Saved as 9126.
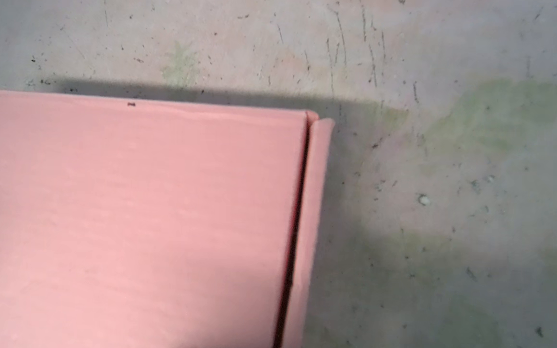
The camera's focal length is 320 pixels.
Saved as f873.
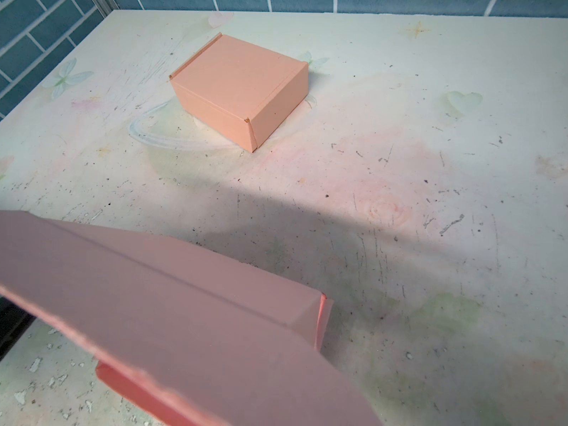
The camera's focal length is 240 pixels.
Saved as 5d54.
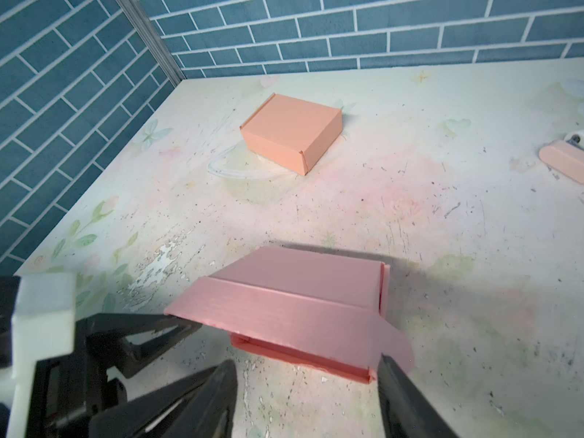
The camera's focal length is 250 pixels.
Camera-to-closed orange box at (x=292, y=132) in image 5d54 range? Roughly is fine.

41 cm

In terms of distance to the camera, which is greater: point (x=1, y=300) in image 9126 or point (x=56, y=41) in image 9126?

point (x=56, y=41) in image 9126

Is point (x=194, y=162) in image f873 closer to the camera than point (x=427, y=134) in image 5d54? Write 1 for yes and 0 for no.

1

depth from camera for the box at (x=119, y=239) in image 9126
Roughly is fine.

11 cm

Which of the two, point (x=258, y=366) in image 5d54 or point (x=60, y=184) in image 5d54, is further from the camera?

point (x=60, y=184) in image 5d54

